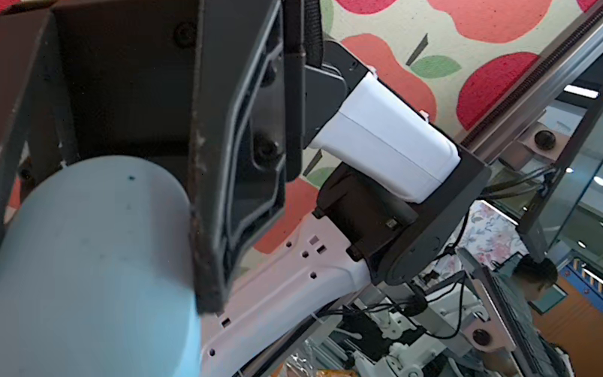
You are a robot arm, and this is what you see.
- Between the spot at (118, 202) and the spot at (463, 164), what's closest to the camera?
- The spot at (118, 202).
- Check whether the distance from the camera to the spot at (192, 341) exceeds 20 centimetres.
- No.
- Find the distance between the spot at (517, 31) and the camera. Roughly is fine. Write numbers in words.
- Eighty centimetres.
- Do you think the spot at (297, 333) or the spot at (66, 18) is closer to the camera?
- The spot at (66, 18).
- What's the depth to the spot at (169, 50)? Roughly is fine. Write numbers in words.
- Thirteen centimetres.
